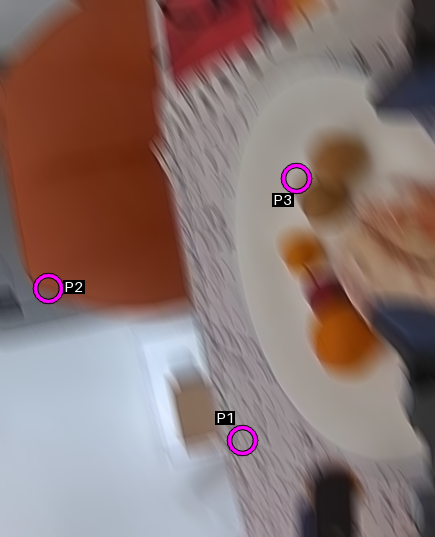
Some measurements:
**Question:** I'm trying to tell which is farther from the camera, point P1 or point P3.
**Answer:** I'd go with point P1.

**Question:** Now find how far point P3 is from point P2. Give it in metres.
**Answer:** About 0.563 m apart.

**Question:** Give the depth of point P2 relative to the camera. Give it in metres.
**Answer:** I'd say 0.783 m.

